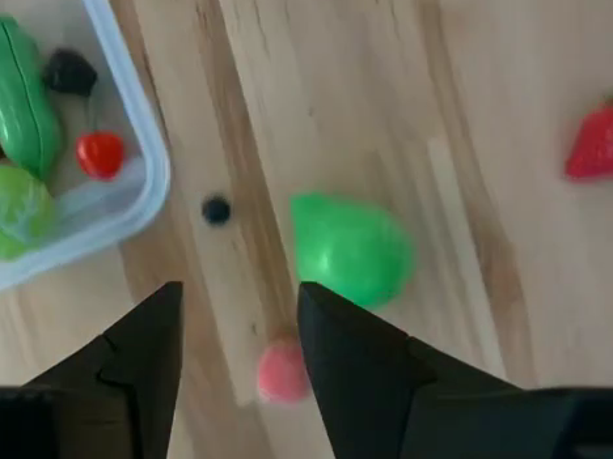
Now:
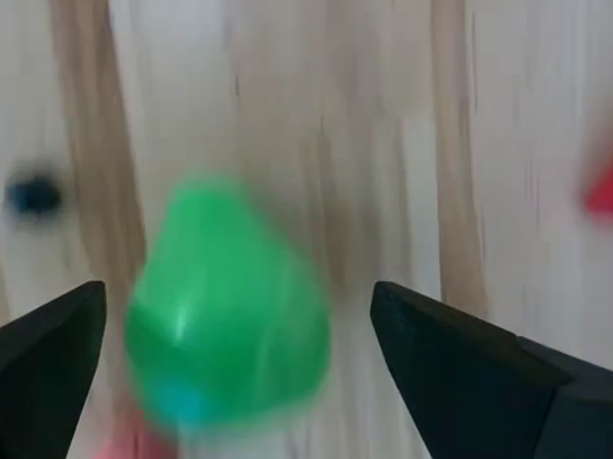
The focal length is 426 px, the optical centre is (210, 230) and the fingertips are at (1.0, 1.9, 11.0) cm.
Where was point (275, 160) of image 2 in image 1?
[348, 174]
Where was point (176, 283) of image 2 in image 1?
[315, 242]
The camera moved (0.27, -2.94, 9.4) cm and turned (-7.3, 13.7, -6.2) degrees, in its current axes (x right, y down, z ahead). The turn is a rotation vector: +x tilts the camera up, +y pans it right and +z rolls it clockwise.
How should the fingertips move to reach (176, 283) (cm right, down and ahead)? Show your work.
Same point in image 1: (315, 242)
Lens distortion: small
With the camera's turn undone = (315, 242) rotated by (7.3, -13.7, 6.2) degrees = (212, 193)
Disparity in y = 193 - 283 = -90 px
Pixels from centre = 193 - 230 = -37 px
Depth = (focal length * move down - pixels from centre * move ahead) / disparity = (426 * (-2.94) - (-37) * 9.4) / (-90) = (-1252.44 - (-347.8)) / (-90) = -904.64 / (-90) = 10.1 cm
Right of the camera = (x - centre x) * depth / focal length = (176 - 210) * 10.1 / 426 = -0.8 cm
Down from the camera = (y - centre y) * depth / focal length = (283 - 230) * 10.1 / 426 = 1.3 cm
From the fingertips = (right, down, depth) - fingertips = (-0.8, 1.3, 10.1) - (1.0, 1.9, 11.0) = (-1.8, -0.6, -0.9) cm
Would closing now pinch that exact spot? yes
